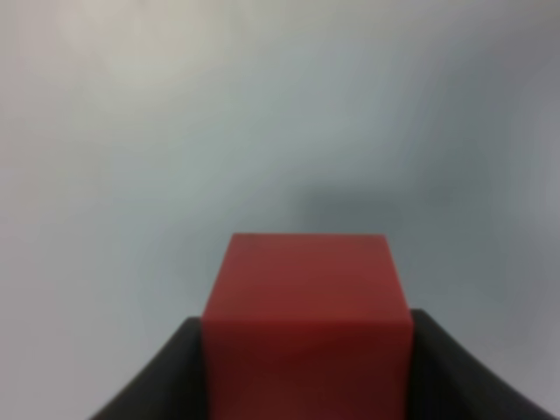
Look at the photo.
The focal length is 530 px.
In terms of distance to the camera, which is greater: point (200, 16) or point (153, 319)?

Point (153, 319).

Could you work out the distance between point (416, 62) and point (153, 319)?

Roughly 13.7 centimetres.

Checking: how far is point (117, 408) from my camera right now?

Roughly 9.6 centimetres.

What's the as-the-crow-flies distance from point (117, 408) to point (227, 103)?

Roughly 11.5 centimetres.

Find the depth of point (416, 62).

Roughly 18.2 centimetres.

Give me the range from the camera to point (227, 103).

Roughly 18.5 centimetres.

what is distance of point (402, 204) to the camera

Roughly 19.8 centimetres.

how far apart point (402, 204) and point (511, 122)

Roughly 4.7 centimetres.

